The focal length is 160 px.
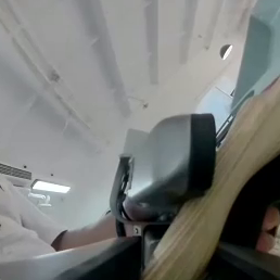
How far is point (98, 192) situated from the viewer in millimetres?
4667

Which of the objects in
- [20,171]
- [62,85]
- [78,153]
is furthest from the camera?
[78,153]

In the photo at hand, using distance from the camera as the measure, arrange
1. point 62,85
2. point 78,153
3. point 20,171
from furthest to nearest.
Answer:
point 78,153
point 62,85
point 20,171

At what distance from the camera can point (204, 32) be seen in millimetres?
5253

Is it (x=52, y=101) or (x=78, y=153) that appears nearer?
(x=52, y=101)

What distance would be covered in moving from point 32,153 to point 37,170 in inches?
19.30

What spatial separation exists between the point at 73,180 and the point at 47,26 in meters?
3.82

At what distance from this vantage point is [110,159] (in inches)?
195.42

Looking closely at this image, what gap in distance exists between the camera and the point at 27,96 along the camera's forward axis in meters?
2.36

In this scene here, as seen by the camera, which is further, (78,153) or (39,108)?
(78,153)

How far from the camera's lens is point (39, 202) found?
2.84 meters

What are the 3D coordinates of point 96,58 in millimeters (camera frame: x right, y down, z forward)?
(-902, -1622, 3142)

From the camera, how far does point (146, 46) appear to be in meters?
4.11

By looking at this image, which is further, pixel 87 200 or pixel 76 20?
pixel 87 200

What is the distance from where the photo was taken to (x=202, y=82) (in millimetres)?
5821

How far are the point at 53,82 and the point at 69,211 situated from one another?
356.3 cm

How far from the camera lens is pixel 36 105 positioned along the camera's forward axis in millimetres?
2589

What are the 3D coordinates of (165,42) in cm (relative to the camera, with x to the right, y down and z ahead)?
(66.8, -289.1, 449.6)

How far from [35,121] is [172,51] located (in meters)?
4.54

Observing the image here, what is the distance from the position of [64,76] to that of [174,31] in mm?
3504

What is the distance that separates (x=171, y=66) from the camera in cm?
565.8

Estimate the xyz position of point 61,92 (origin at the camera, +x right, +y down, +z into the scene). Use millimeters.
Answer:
(-1389, -830, 2799)

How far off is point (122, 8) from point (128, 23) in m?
0.40
